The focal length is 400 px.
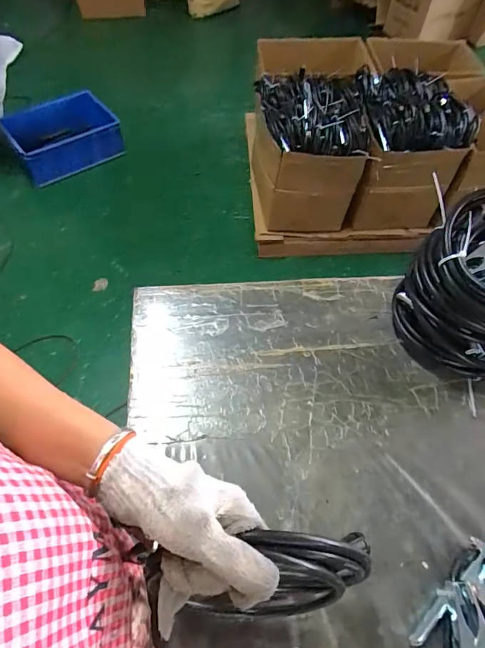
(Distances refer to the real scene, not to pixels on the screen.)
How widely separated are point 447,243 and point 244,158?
1632 mm

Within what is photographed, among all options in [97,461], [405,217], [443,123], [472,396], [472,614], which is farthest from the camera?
[405,217]

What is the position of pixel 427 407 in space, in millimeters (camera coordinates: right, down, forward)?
(248, 111, 538)

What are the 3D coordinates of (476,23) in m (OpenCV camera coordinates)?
(1.238, -1.585, 2.124)

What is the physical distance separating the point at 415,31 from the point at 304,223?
4.691 ft

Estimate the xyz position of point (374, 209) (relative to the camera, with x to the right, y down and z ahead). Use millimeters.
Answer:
(472, -408, 1433)

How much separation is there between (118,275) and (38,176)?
83.1 centimetres

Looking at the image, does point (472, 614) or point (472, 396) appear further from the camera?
point (472, 396)

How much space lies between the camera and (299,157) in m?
1.25

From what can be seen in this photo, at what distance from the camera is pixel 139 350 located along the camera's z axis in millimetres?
567

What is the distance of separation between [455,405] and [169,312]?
0.42 metres

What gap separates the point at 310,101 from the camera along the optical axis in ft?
4.20

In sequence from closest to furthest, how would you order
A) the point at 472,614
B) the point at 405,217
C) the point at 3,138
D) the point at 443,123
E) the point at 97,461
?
the point at 97,461
the point at 472,614
the point at 443,123
the point at 405,217
the point at 3,138

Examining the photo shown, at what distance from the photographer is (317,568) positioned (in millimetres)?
289

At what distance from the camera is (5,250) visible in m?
1.76

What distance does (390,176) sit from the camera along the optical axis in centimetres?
130.8

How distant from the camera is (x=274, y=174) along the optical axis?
1.34 metres

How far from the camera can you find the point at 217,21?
7.730 ft

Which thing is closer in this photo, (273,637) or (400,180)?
(273,637)

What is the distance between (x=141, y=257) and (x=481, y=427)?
157.4cm

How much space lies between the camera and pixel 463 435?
519mm

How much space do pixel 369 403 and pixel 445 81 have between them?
1.30m

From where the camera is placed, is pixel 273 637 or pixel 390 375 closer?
pixel 273 637
